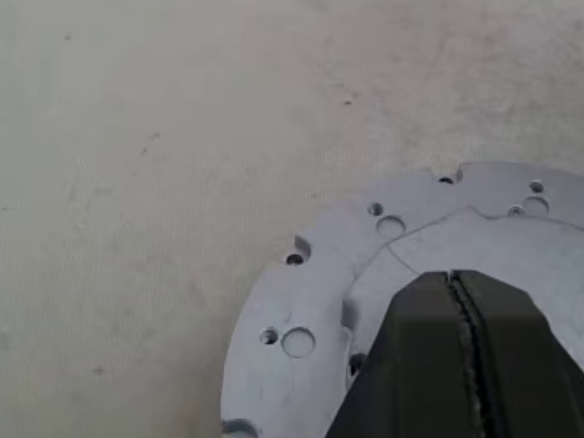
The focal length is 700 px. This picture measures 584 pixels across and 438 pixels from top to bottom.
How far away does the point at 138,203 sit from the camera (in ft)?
0.56

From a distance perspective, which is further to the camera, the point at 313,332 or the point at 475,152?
the point at 475,152

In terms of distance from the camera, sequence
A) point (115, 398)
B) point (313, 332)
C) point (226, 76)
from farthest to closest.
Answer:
point (226, 76), point (115, 398), point (313, 332)

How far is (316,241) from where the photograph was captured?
4.82 inches

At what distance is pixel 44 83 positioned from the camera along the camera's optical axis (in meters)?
0.19

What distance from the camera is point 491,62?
20.1 centimetres

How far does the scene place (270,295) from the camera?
117 mm

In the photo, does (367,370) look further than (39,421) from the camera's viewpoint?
No

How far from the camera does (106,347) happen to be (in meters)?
0.15

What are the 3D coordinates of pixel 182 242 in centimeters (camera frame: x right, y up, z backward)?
(-2.5, -0.5, -16.3)

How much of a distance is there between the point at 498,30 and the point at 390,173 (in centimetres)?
7.0

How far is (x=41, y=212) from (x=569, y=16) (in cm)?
16.5

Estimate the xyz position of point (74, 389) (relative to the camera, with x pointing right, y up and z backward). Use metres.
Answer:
(-0.043, -0.034, -0.143)

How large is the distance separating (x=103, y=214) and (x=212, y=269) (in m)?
0.03

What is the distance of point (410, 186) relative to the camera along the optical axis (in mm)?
131

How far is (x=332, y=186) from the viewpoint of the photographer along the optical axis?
0.566 feet

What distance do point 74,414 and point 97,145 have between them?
6.9cm

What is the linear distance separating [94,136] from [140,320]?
5.4 centimetres

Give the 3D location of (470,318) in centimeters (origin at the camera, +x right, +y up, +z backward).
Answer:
(2.0, -1.1, -7.7)

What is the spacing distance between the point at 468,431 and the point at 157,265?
10.9 cm

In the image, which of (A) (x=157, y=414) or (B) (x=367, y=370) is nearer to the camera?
(B) (x=367, y=370)

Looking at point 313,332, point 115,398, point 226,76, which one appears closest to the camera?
point 313,332

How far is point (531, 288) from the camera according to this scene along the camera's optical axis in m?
0.12
